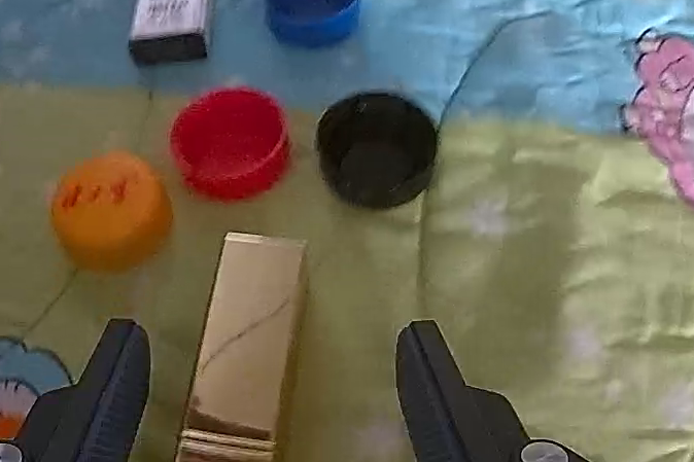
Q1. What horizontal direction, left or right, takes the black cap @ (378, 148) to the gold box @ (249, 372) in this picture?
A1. left

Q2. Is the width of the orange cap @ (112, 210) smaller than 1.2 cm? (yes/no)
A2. No.

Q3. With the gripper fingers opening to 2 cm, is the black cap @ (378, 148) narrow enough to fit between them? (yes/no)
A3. No.

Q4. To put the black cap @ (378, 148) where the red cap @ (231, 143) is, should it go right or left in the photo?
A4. left

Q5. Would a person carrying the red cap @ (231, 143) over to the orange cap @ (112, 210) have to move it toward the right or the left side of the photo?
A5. left

